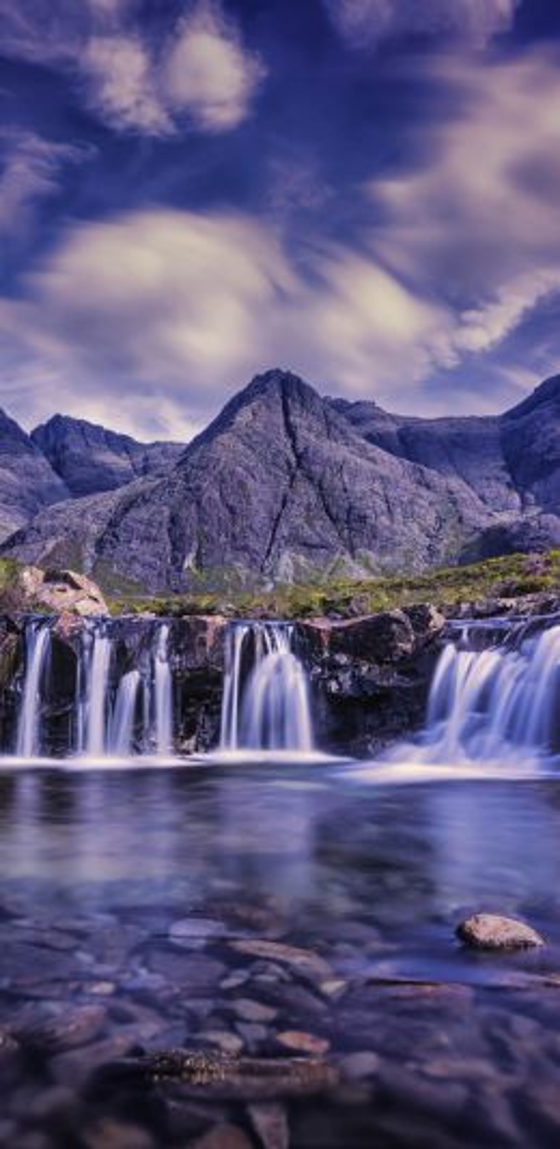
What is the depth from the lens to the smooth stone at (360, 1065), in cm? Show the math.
Opposite edges: (339, 1065), (380, 1065)
Real span parallel to the image plane ≈ 29.2 cm
Span in the image = 380 - 339 = 41 px
Focal length ≈ 880 px
Depth = focal length · real span / span in the image = 880 · 29.2 / 41 = 626.7 cm
